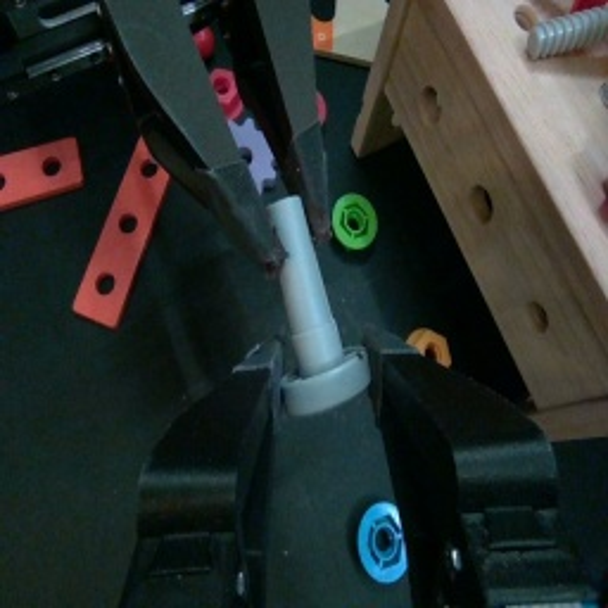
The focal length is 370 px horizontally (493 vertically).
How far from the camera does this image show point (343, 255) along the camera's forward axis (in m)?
0.273

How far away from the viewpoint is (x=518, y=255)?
0.184 m

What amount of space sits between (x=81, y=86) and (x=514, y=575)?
343 millimetres

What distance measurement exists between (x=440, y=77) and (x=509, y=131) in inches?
1.87

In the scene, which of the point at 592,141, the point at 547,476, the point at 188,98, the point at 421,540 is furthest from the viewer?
the point at 592,141

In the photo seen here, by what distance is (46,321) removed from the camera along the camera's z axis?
0.234m

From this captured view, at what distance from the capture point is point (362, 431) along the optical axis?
0.242 metres

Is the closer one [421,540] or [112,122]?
[421,540]

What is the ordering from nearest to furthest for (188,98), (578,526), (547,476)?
(547,476), (188,98), (578,526)

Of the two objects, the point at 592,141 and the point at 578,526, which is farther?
the point at 578,526

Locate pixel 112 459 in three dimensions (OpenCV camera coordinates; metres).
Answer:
(-0.114, 0.070, 0.218)

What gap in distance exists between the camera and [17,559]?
0.200 m

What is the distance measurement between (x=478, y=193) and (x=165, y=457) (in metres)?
0.190

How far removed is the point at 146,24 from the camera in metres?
0.121

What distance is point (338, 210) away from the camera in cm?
27.0

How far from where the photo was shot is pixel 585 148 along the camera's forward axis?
0.164 meters

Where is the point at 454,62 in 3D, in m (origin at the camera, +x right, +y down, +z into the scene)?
(0.075, -0.090, 0.185)

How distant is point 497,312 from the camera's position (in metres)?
0.208

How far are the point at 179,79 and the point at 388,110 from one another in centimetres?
18.0

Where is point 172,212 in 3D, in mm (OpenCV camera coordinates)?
(-95, -48, 265)

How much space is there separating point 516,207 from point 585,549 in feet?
0.610

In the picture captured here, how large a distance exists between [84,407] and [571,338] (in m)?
0.264

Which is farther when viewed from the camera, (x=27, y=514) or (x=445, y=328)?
(x=445, y=328)
